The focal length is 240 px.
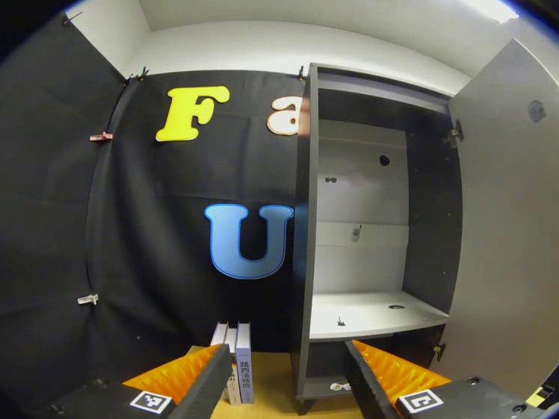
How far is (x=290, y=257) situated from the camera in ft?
2.686

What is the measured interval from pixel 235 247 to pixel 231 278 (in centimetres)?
12.9

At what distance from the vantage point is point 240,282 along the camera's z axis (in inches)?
31.43

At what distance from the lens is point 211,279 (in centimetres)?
79.3

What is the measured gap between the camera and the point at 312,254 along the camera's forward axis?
0.393 m

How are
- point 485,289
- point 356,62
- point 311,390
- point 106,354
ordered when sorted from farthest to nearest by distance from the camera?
point 356,62
point 106,354
point 311,390
point 485,289

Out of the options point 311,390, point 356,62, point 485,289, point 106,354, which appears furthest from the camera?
point 356,62

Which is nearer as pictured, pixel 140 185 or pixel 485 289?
pixel 485 289

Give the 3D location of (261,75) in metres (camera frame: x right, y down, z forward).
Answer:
(-0.083, -0.699, 0.928)

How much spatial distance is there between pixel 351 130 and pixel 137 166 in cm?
78.5

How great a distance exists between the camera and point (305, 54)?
959mm

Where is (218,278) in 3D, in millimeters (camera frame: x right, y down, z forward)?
(-218, 273, 795)

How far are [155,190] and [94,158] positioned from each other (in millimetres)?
321

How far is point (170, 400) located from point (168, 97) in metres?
1.106

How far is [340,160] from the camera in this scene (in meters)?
0.703

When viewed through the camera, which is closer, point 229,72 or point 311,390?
point 311,390

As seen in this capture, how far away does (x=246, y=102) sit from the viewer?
894 millimetres

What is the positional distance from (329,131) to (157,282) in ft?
2.804

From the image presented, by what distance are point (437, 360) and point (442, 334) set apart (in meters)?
0.079

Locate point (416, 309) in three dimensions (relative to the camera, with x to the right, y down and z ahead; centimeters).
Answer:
(35.0, 28.0, 48.3)

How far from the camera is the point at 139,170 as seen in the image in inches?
31.30

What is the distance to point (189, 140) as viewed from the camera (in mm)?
841

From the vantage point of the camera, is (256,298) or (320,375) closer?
(320,375)
